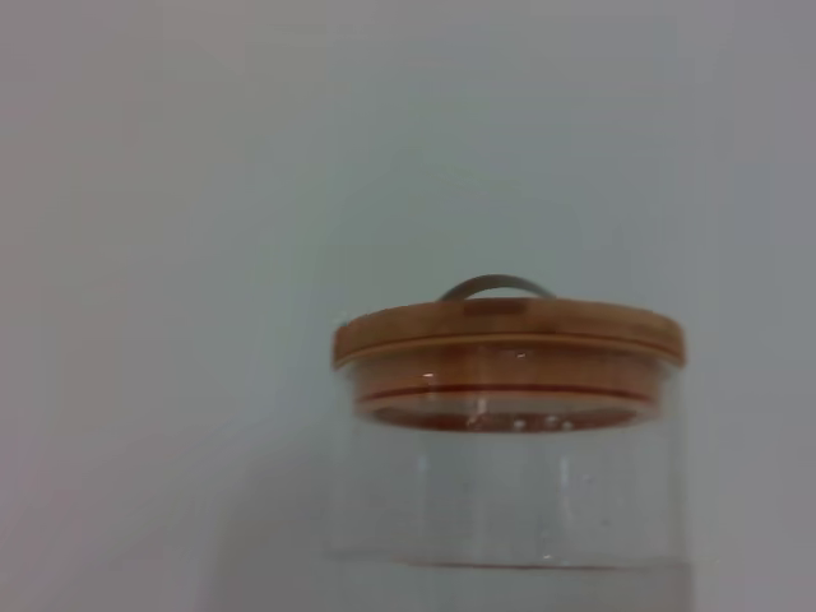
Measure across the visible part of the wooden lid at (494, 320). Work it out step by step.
Real size ≈ 12.2 cm
Edges: (351, 321), (672, 320)
Size in the image = √((672 − 351)² + (321 − 320)²) = 321 px
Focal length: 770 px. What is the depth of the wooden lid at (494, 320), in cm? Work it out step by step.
Depth = focal length × real size ÷ size in the image = 770 × 12.2 ÷ 321 = 29.3 cm
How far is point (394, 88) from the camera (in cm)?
49.9
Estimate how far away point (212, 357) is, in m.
0.43
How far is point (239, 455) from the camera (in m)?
0.42
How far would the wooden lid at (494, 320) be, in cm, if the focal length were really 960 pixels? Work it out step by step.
Depth = focal length × real size ÷ size in the image = 960 × 12.2 ÷ 321 = 36.5 cm
